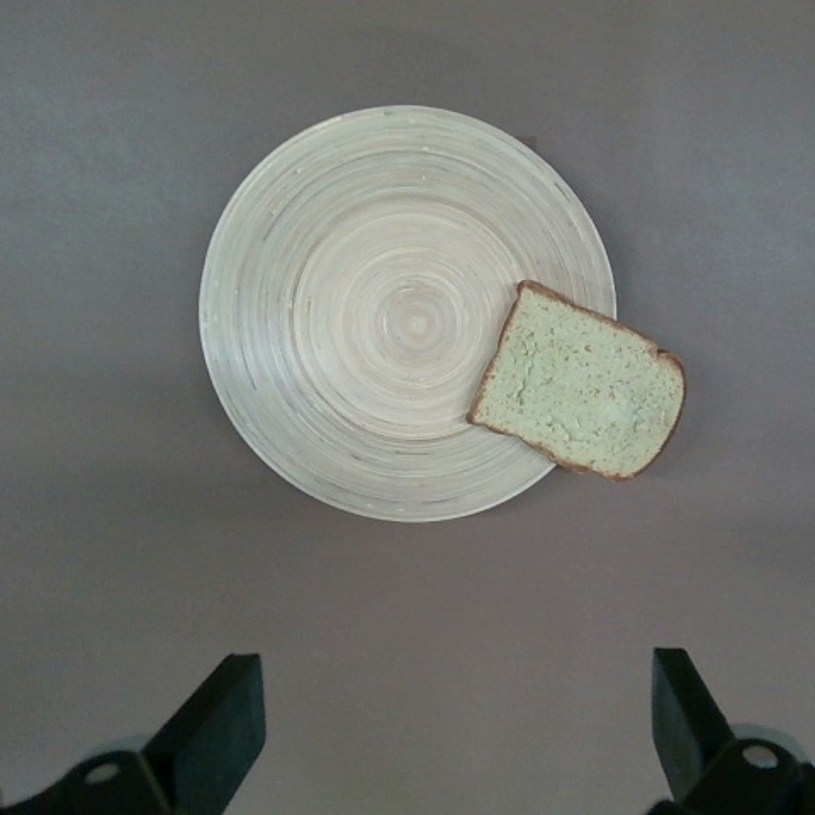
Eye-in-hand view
the bread @ (574, 382) physical width - 14.0 cm
distance between the bread @ (574, 382) and the plate @ (370, 250) - 18.4 cm
